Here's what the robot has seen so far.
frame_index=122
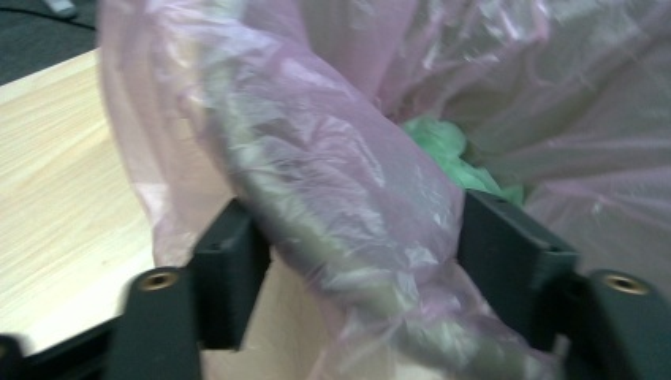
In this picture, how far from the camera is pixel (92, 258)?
25.7 cm.
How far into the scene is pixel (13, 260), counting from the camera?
25.0 cm.
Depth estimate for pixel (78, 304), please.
24.0 cm.
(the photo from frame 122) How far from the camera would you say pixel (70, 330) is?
23.2 cm.
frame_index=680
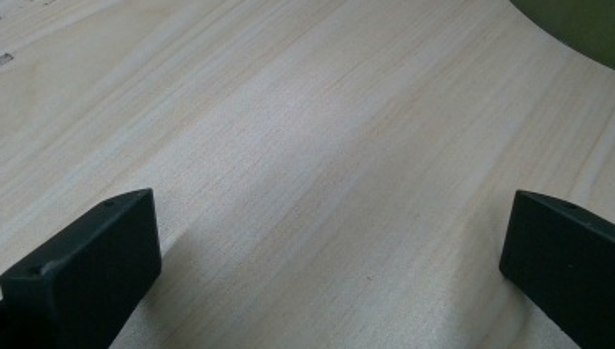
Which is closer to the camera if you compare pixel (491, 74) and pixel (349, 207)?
Pixel (349, 207).
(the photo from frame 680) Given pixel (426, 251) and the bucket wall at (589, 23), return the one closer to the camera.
Pixel (426, 251).
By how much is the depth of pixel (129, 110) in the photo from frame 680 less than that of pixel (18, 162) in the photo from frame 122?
16.7 cm.
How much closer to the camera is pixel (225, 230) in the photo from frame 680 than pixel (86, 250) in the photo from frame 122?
15.6 cm.
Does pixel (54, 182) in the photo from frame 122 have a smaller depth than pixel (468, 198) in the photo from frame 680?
No.
